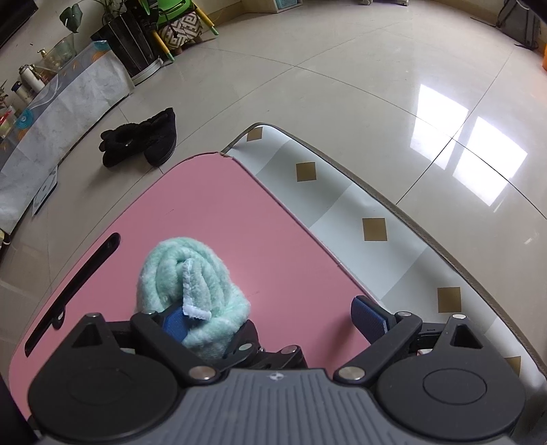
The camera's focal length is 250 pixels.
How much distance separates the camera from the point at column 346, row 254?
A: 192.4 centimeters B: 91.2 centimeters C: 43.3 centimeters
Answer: C: 43.3 centimeters
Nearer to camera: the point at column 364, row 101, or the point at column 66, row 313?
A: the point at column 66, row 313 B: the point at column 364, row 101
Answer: A: the point at column 66, row 313
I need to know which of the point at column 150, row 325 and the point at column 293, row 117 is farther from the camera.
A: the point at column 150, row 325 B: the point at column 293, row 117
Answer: B: the point at column 293, row 117
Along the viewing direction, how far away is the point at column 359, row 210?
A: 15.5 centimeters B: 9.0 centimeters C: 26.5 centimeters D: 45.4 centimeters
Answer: D: 45.4 centimeters
